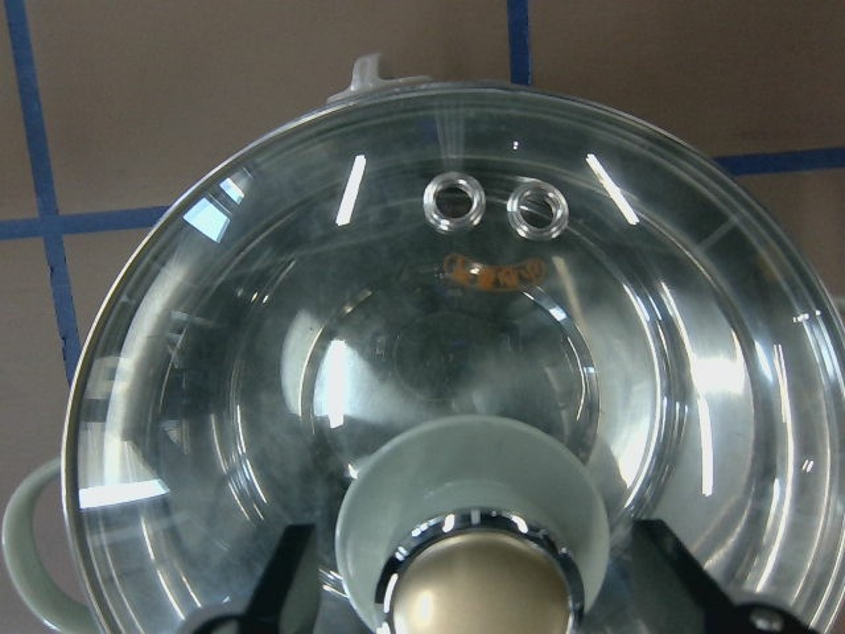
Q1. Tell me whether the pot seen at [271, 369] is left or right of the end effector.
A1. left

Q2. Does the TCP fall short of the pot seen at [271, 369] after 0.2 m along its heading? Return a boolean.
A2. false

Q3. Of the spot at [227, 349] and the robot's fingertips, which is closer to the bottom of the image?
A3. the robot's fingertips

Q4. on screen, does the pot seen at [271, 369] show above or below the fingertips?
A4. above

